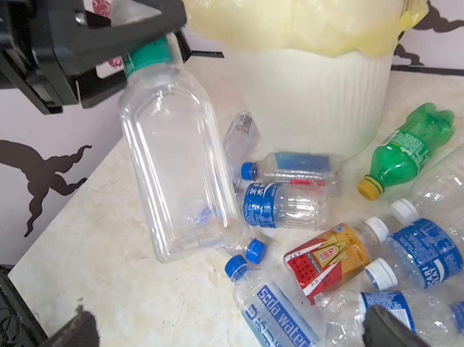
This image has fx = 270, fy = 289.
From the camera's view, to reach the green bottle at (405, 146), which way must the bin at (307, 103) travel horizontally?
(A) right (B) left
(A) right
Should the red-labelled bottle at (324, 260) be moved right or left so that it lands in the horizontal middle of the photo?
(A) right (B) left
(B) left
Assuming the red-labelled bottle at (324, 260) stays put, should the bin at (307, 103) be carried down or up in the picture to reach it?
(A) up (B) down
(B) down
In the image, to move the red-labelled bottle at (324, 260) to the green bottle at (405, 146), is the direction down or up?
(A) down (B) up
(B) up
